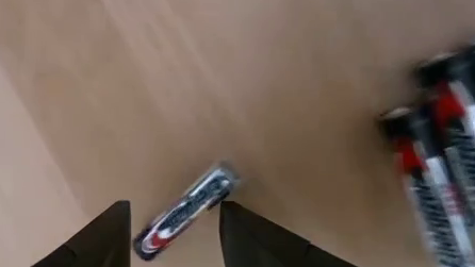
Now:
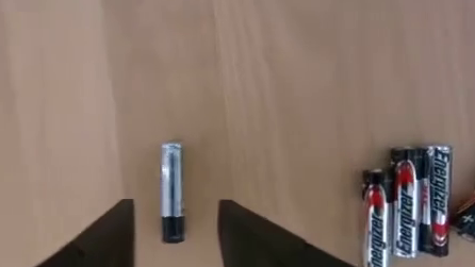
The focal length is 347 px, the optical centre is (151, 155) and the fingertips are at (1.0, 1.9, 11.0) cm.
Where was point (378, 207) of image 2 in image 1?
[420, 171]
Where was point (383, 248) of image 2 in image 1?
[451, 227]
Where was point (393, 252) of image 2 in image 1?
[474, 228]
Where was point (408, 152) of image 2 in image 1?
[446, 65]
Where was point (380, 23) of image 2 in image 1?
out of view
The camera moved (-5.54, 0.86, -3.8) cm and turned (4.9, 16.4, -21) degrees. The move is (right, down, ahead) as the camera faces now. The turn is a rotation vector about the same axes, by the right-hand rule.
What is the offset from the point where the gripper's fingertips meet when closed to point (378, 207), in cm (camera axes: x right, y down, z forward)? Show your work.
Match in image 1: (420, 171)
Lens distortion: small
With the camera's turn undone = (420, 171) rotated by (-4.9, -16.4, 21) degrees = (267, 262)
Parallax in x = 267 − 378 = -111 px
Pixels from centre = 267 − 151 = 116 px
Depth = (focal length × move right − pixels from centre × move ahead) / parallax = (347 × (-5.54) − 116 × (-3.8)) / (-111) = (-1922.38 − (-440.8)) / (-111) = -1481.58 / (-111) = 13.3 cm
Right of the camera = (x − centre x) × depth / focal length = (378 − 151) × 13.3 / 347 = 8.7 cm
Down from the camera = (y − centre y) × depth / focal length = (207 − 155) × 13.3 / 347 = 2.0 cm
Offset = (right, down, depth) − fingertips = (8.7, 2.0, 13.3) − (1.0, 1.9, 11.0) = (7.7, 0.1, 2.3) cm
Is that point where the fingertips would close? no
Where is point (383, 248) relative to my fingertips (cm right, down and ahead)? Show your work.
Match in image 1: (451, 227)
Lens distortion: small
With the camera's turn undone = (451, 227) rotated by (-4.9, -16.4, 21) degrees = (275, 317)
Parallax in x = 275 − 383 = -108 px
Pixels from centre = 275 − 151 = 124 px
Depth = (focal length × move right − pixels from centre × move ahead) / parallax = (347 × (-5.54) − 124 × (-3.8)) / (-108) = (-1922.38 − (-471.2)) / (-108) = -1451.18 / (-108) = 13.4 cm
Right of the camera = (x − centre x) × depth / focal length = (383 − 151) × 13.4 / 347 = 9.0 cm
Down from the camera = (y − centre y) × depth / focal length = (248 − 155) × 13.4 / 347 = 3.6 cm
Offset = (right, down, depth) − fingertips = (9.0, 3.6, 13.4) − (1.0, 1.9, 11.0) = (8.0, 1.7, 2.4) cm
Is that point where the fingertips would close? no
